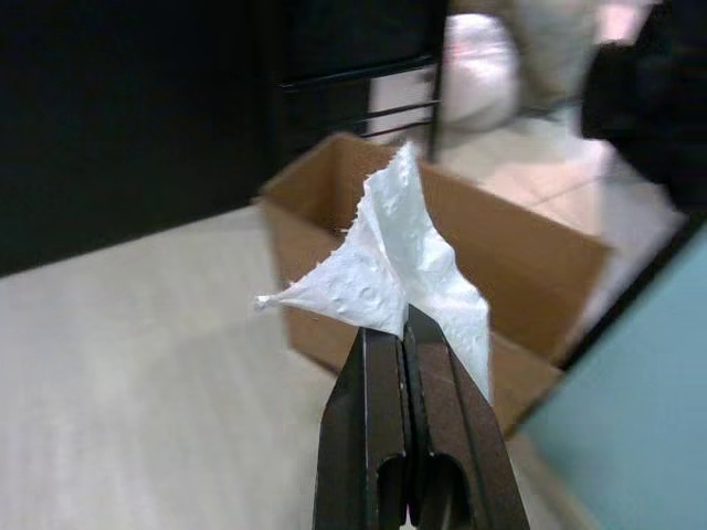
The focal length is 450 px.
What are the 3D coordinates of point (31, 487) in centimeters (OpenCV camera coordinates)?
(-54.7, 38.7, 77.0)

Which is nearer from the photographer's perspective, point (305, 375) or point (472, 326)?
point (472, 326)

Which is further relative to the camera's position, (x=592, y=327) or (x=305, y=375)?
(x=305, y=375)

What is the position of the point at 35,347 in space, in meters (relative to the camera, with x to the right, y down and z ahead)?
(-0.655, 0.181, 0.930)

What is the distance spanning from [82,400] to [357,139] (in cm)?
71.0

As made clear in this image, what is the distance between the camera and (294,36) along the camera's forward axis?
87.9 centimetres

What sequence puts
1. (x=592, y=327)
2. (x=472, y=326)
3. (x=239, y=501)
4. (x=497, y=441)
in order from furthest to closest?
(x=239, y=501), (x=592, y=327), (x=472, y=326), (x=497, y=441)

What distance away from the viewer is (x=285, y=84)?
92.0 cm

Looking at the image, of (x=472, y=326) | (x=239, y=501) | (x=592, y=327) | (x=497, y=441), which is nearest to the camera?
(x=497, y=441)

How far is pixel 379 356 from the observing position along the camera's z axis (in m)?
0.078

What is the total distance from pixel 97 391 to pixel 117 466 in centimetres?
15.7

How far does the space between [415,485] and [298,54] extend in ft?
3.145

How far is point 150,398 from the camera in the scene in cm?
86.3

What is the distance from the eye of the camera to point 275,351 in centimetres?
92.0

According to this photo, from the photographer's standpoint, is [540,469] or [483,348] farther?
[540,469]

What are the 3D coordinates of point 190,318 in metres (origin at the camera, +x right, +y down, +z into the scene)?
(-0.349, 0.127, 0.966)

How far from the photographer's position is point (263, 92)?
0.931 m

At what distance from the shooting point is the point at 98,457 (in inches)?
31.43

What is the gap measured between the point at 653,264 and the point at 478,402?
46.2cm

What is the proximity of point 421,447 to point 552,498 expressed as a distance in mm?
834

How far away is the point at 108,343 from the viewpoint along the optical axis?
0.929 m

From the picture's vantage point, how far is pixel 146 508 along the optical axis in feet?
2.459

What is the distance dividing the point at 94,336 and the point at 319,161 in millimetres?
621
